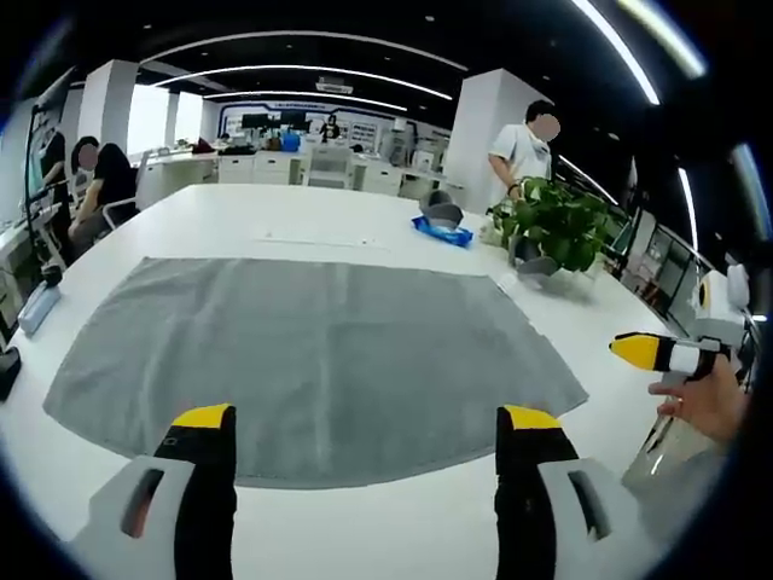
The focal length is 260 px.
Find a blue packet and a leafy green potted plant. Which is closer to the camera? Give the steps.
Blue packet: pixel (460, 236), depth ≈ 66.5 cm
Leafy green potted plant: pixel (562, 220), depth ≈ 51.7 cm
Compare the depths: 51.7 < 66.5
Closer to the camera: leafy green potted plant
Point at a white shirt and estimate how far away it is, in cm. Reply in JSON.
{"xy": [527, 154], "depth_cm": 118.2}
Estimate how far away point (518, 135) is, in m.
1.163
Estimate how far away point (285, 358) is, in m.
0.245
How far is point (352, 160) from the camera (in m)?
2.486
